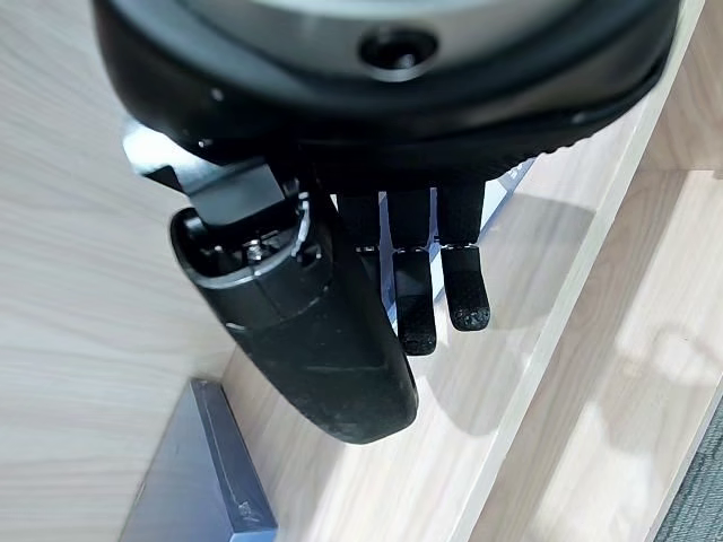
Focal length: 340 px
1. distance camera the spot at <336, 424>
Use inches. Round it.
3 in
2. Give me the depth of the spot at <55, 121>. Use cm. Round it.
29 cm
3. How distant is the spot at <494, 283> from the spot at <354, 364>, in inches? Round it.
5 in
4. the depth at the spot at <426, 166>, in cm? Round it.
7 cm
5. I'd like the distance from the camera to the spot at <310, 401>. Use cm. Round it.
8 cm
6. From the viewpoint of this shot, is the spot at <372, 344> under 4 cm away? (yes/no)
No
